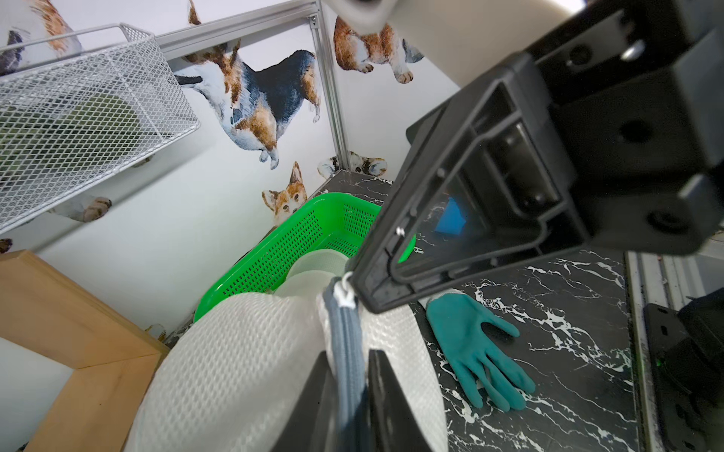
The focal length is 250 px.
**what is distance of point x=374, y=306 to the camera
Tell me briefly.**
It's roughly 9.4 centimetres from the lens.

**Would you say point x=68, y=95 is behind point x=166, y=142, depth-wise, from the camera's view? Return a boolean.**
false

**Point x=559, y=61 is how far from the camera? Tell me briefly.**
The camera is 8.4 centimetres from point x=559, y=61.

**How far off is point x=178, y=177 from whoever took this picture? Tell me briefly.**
Somewhere near 47.8 centimetres.

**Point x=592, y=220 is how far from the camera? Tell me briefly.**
Somewhere near 9.2 centimetres.

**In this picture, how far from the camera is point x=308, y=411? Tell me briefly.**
Its depth is about 6.0 centimetres.

